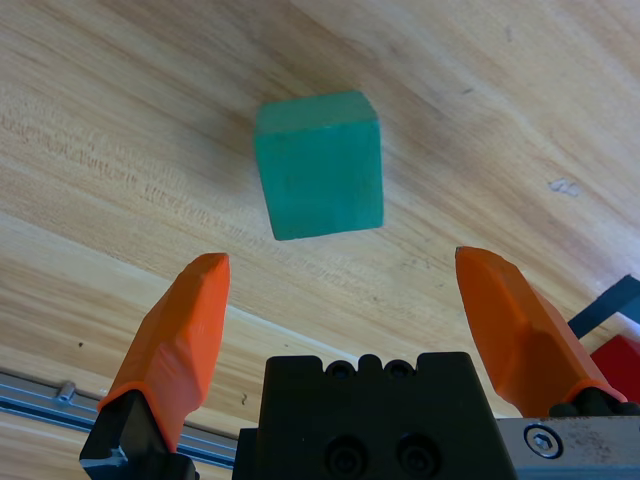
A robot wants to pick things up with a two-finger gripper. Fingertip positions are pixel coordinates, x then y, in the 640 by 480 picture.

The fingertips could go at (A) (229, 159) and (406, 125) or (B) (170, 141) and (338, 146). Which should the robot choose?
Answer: A

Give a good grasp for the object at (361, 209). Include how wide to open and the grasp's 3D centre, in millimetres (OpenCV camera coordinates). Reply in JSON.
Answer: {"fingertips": [[240, 165], [397, 140]], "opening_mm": 64, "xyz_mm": [0, -36, 158]}

